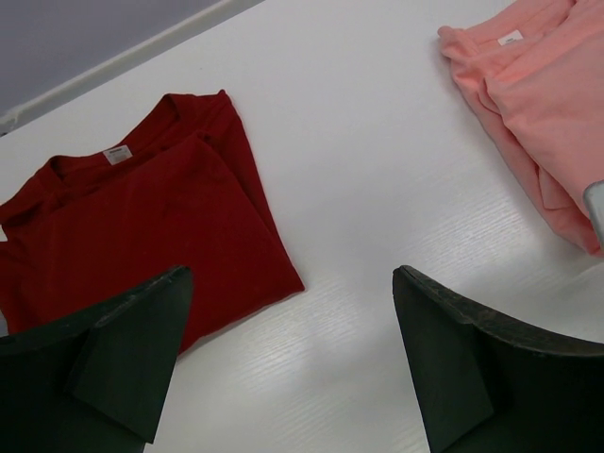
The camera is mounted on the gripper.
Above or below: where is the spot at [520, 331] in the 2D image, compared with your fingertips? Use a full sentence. In the 2D image, the spot at [520, 331] is below the fingertips.
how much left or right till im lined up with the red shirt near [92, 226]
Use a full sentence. Lining my fingers up with the red shirt near [92, 226] takes a sideways move of 20.8cm left.
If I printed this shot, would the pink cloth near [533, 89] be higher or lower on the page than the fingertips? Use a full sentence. In the shot, the pink cloth near [533, 89] appears higher than the fingertips.
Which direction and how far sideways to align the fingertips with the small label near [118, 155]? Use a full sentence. The lateral shift required before the jaws line up with the small label near [118, 155] is 19.7cm left.
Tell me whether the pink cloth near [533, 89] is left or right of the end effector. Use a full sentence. To bring the tool in line with the pink cloth near [533, 89], nudge it right.
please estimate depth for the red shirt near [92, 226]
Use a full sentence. The distance from the camera to the red shirt near [92, 226] is 37.0cm.
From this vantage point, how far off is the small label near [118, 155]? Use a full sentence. Along the camera's viewing axis, the small label near [118, 155] is 40.2cm out.
